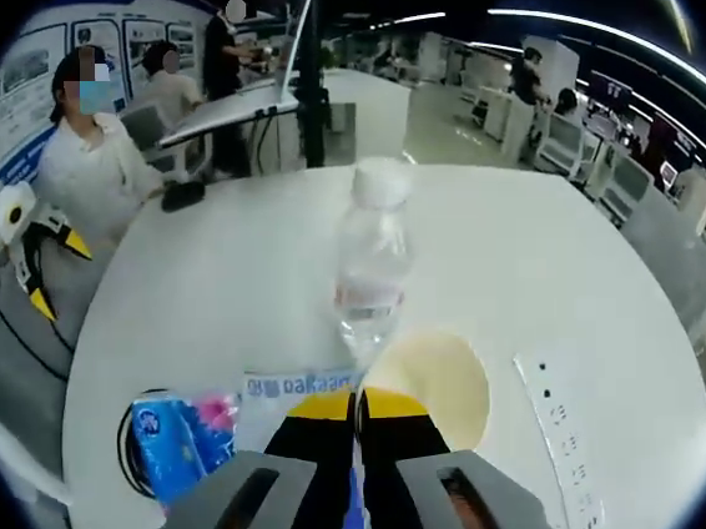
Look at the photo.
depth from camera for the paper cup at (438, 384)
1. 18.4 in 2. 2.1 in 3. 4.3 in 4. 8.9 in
3

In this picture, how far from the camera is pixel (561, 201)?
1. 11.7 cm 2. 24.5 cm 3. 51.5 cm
3

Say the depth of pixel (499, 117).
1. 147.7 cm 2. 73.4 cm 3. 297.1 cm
3

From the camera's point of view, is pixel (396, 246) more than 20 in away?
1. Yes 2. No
2

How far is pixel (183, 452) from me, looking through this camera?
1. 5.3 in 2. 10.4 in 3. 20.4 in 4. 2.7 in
1

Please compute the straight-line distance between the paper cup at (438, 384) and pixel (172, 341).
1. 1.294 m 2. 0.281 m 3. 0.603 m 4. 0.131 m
2

